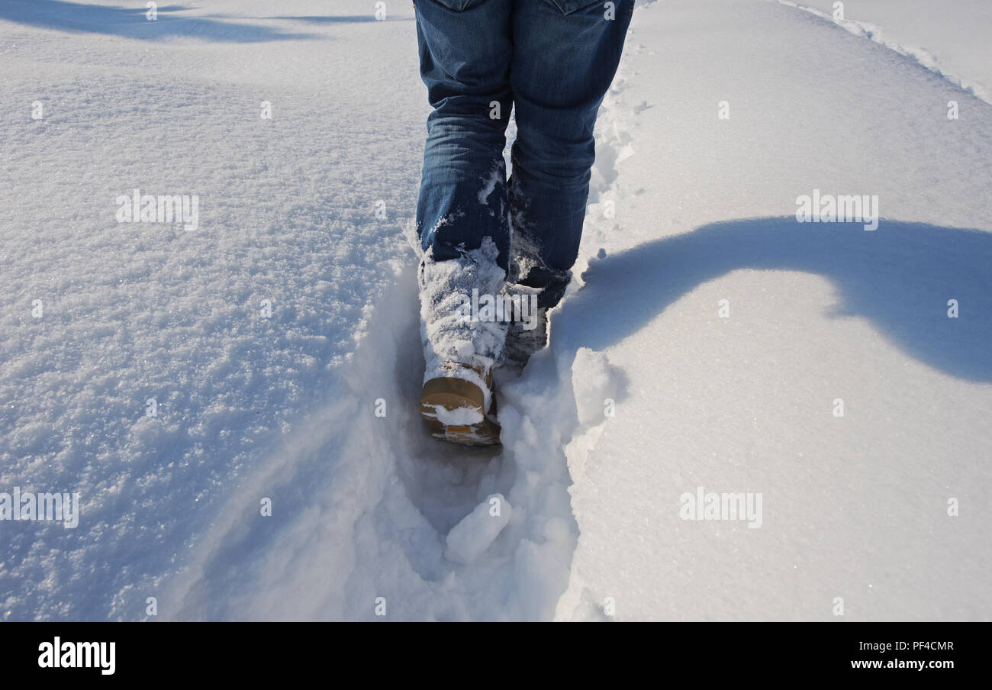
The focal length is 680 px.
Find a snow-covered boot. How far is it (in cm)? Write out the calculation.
Location: (459, 345)
Endpoints: (462, 255), (462, 442)
Size in the image = 442 − 255 = 187 px
Real size ≈ 27.0 cm
Distance = focal length × real size / size in the image = 680 × 27.0 / 187 = 98.2 cm
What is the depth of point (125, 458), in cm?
77.3
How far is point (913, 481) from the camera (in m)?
0.743
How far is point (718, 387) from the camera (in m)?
0.900
